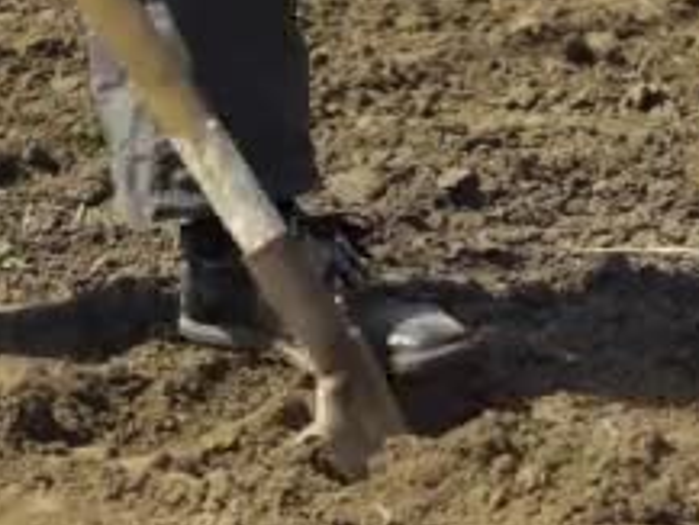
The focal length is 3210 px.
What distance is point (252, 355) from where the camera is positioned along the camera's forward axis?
389 cm

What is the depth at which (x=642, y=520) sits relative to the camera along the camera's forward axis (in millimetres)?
3287

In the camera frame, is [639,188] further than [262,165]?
Yes

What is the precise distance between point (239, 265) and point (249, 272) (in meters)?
0.09

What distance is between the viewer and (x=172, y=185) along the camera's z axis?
12.5 ft

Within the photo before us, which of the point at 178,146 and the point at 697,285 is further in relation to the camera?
the point at 697,285

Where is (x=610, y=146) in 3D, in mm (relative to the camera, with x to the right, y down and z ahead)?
(389, -173, 4787)

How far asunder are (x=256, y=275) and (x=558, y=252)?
87 cm

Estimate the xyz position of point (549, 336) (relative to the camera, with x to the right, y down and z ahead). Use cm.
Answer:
(25, 9, 400)

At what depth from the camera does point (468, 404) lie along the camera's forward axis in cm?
372

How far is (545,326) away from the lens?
4.04 meters

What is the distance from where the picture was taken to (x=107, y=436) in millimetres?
3714

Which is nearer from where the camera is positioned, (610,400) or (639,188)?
(610,400)

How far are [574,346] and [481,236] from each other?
0.48 meters

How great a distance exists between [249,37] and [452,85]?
1.39m

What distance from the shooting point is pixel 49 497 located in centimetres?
350

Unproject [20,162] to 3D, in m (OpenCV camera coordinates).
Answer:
(-0.48, -0.15, 4.79)

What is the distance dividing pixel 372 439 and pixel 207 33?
539 millimetres

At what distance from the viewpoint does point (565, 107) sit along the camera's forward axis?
196 inches

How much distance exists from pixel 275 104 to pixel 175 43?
0.15 metres

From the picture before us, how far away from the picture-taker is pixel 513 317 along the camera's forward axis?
4083 millimetres
